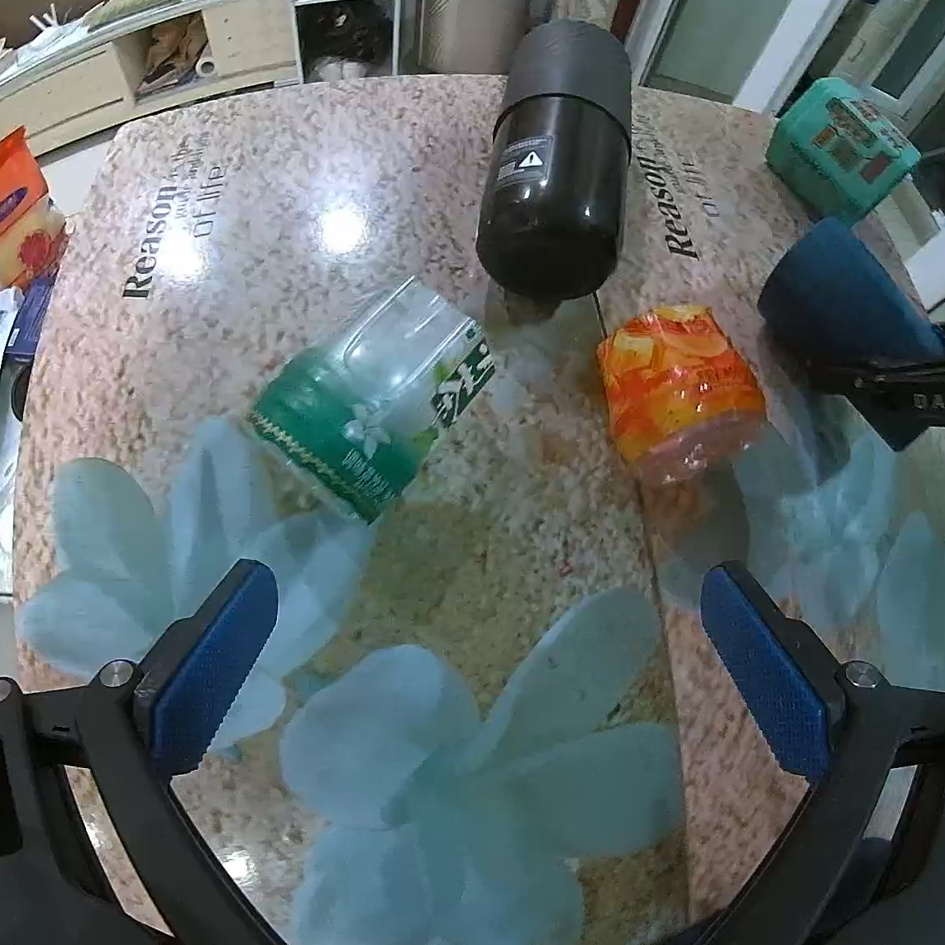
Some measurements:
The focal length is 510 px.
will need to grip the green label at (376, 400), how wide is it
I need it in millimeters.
52mm.
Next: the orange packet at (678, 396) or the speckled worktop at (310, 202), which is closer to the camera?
The orange packet.
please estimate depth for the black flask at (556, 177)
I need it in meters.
0.197m.
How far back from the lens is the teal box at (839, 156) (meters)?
0.258m.
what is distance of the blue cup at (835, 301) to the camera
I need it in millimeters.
204mm.
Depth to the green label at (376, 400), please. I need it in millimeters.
158mm.
